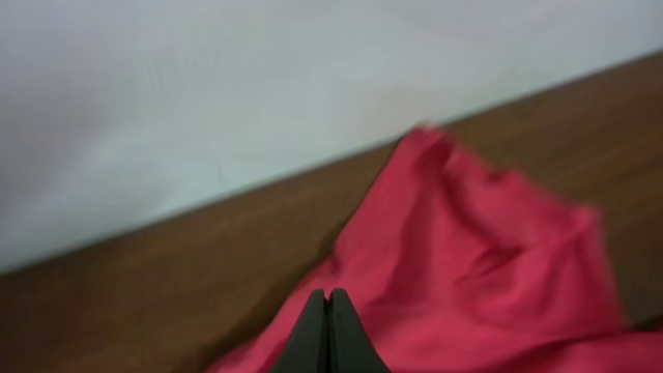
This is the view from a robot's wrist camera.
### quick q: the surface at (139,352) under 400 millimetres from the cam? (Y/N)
Y

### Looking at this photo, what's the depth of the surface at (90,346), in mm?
That's 240 millimetres.

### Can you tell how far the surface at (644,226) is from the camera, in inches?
Roughly 11.0 inches.

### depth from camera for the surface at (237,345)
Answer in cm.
Looks like 24.0 centimetres.

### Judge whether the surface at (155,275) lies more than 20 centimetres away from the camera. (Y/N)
Y

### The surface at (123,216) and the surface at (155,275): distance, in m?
About 0.052 metres.

